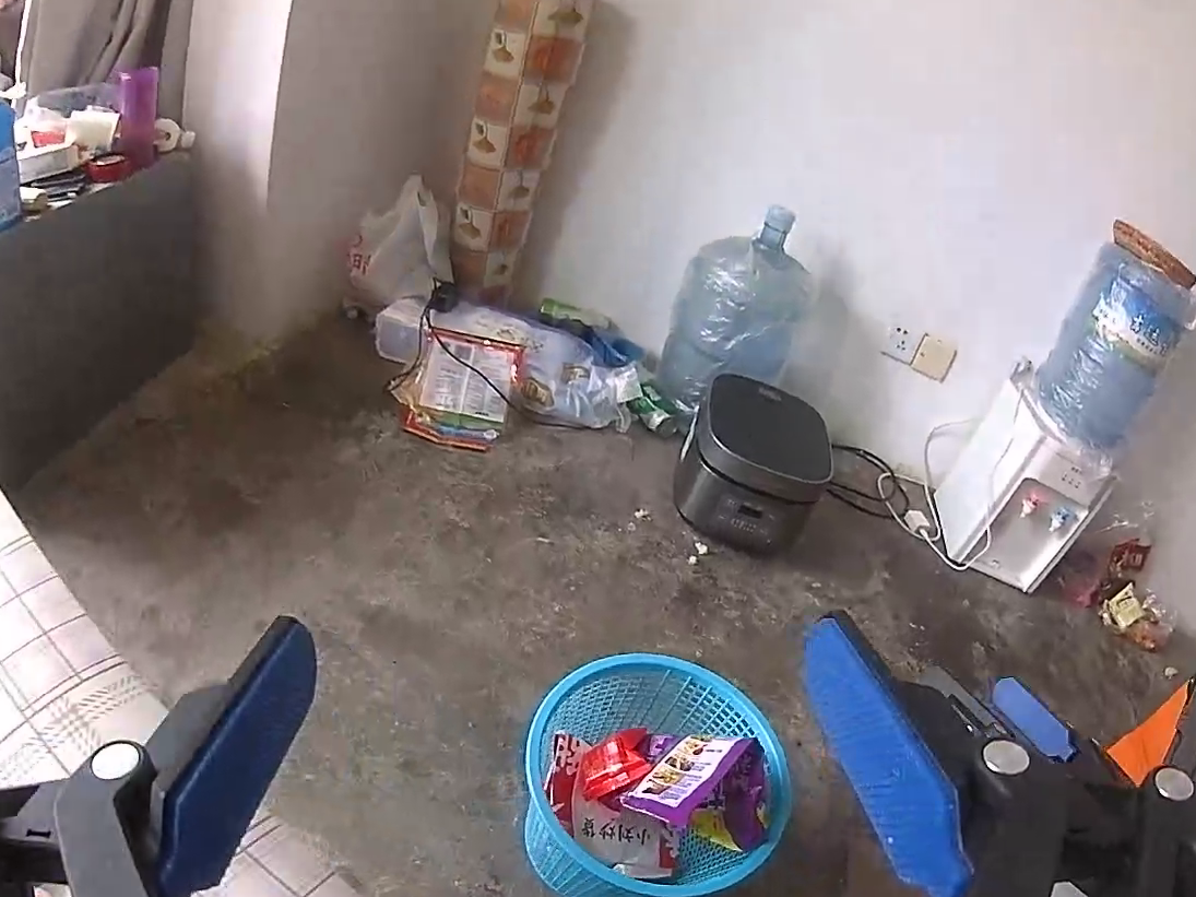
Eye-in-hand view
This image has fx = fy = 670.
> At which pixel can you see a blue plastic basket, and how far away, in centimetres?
x=591, y=700, 64.7 cm
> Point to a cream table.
This image doesn't seem to have a cream table in it.
